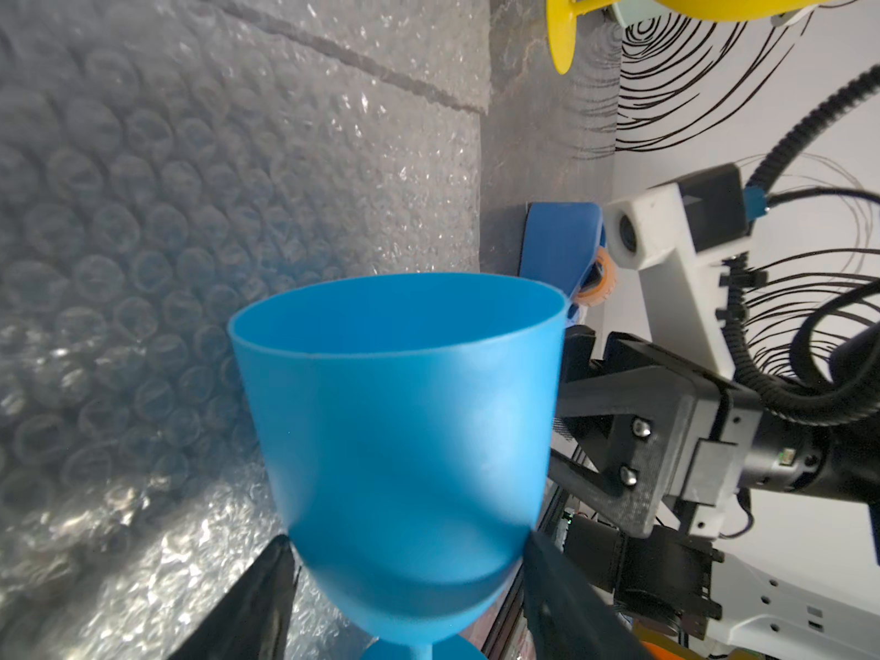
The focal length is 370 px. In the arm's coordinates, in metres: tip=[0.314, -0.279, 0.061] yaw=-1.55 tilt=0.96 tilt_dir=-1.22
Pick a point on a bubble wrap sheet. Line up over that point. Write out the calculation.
Bubble wrap sheet: pixel (140, 166)
Going straight down, the gripper lands at: (406, 540)
Gap right in the image ~ -0.031 m
Gap up in the image ~ 0.087 m
Image right, in the arm's axes = (cos(yaw), sin(yaw)) = (cos(-1.55), sin(-1.55)) = (0.021, -1.000)
Image up, in the arm's axes = (-sin(yaw), cos(yaw)) = (1.000, 0.021)
Move = gap right * image right + gap up * image up = -0.031 * (0.021, -1.000) + 0.087 * (1.000, 0.021) = (0.086, 0.033) m
Goal = tip + move = (0.314, -0.279) + (0.086, 0.033) = (0.400, -0.246) m
Length of the move = sqrt(0.086**2 + 0.033**2) = 0.092 m
Lined up before the move (within 0.02 m)? 0.092 >= 0.02, so no
